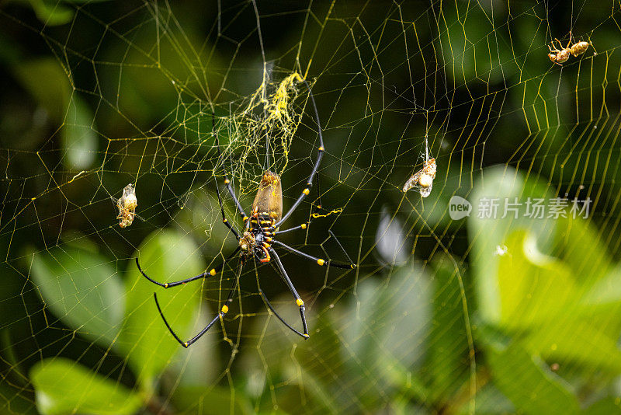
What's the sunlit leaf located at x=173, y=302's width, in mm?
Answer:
roughly 56 millimeters
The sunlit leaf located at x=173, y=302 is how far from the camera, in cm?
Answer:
roughly 34.6 centimeters
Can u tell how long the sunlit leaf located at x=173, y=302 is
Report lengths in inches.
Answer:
roughly 3.5 inches
